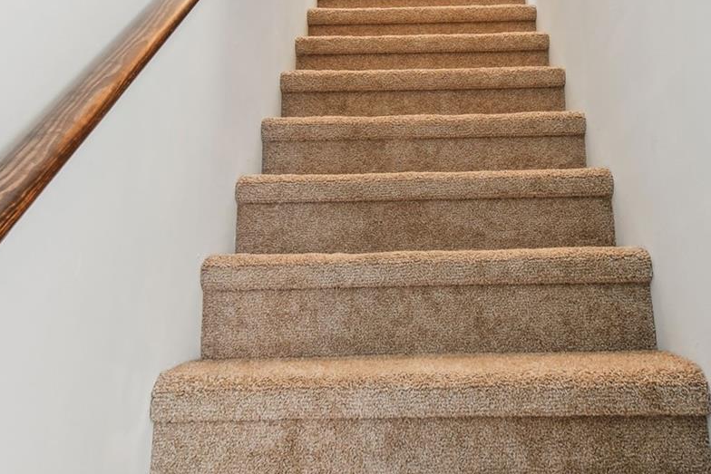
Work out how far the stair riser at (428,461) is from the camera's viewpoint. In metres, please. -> 1.22 m
